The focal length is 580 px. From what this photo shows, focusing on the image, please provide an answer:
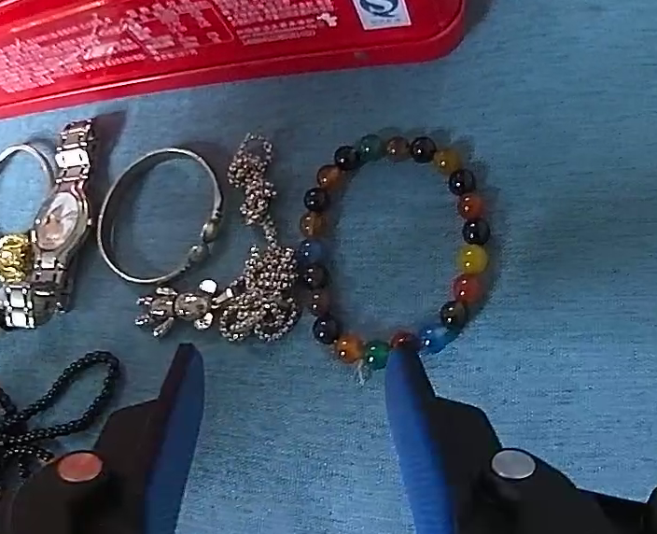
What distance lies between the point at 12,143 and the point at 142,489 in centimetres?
21.2

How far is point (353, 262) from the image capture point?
0.538 ft

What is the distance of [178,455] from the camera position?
0.091 m

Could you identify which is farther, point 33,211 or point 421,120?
point 33,211

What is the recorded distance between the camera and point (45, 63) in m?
0.188

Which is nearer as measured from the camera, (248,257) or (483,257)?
(483,257)

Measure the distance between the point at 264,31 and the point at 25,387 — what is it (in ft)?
0.497

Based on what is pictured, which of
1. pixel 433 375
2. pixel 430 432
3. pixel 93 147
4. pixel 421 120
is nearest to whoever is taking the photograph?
pixel 430 432

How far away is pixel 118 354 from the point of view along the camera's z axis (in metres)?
0.179

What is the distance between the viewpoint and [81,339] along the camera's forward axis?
0.606ft

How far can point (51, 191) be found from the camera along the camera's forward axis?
0.205 metres

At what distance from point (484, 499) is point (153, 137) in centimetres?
17.3

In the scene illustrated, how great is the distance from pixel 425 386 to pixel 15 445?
6.06 inches

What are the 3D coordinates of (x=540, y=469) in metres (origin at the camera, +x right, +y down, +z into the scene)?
(0.033, 0.032, 0.082)

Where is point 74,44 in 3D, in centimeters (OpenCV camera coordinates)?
(-8.9, -7.7, 17.6)

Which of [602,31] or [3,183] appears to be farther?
[3,183]

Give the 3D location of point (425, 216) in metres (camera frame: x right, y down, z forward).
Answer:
(0.028, -0.014, 0.161)

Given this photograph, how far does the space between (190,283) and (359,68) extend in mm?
90

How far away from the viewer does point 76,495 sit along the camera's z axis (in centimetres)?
7.0

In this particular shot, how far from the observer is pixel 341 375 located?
0.156m

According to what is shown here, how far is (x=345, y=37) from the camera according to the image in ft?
0.548

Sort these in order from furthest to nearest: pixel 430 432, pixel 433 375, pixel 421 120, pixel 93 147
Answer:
pixel 93 147 > pixel 421 120 > pixel 433 375 > pixel 430 432

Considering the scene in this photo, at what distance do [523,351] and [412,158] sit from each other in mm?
65
